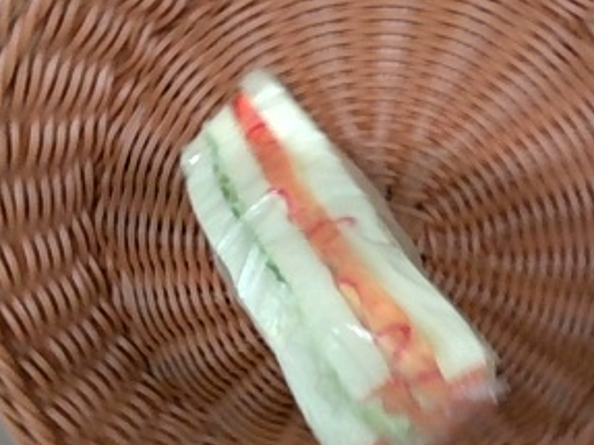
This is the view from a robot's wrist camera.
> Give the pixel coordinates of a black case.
I can't see the black case here.
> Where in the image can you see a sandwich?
(334, 290)
